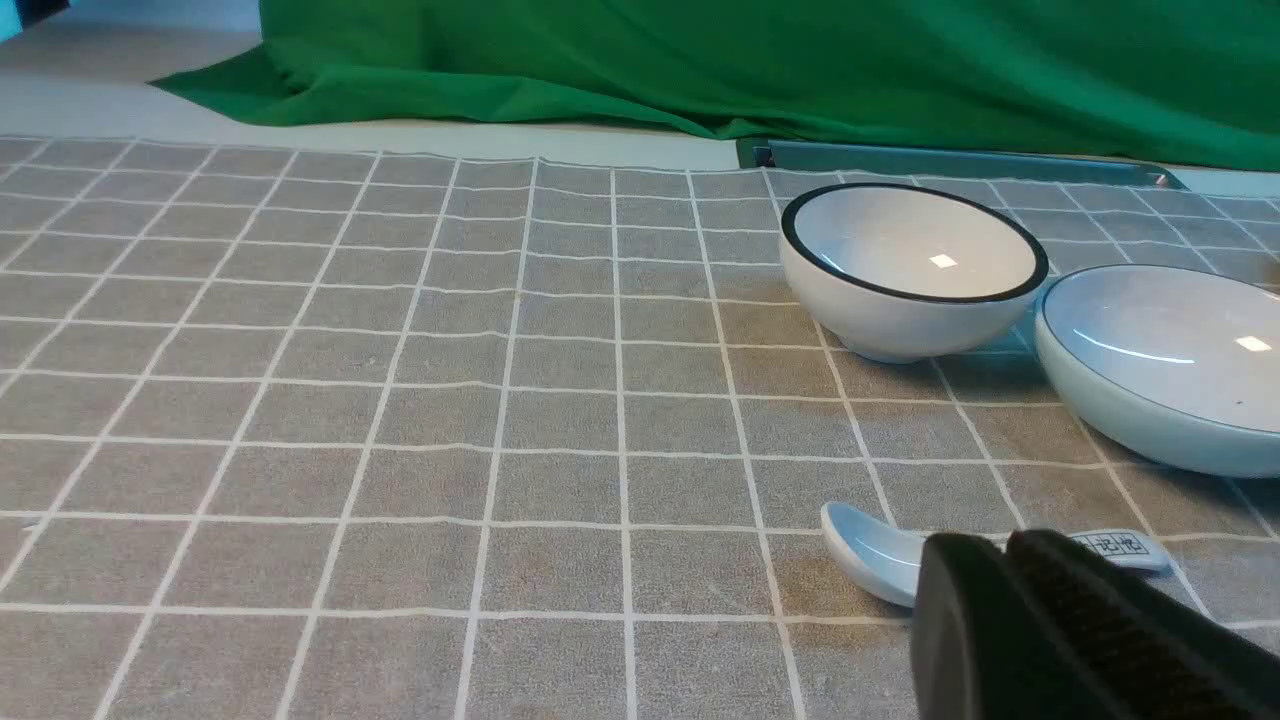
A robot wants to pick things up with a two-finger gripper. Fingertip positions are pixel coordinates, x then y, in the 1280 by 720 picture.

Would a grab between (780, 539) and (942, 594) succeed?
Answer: Yes

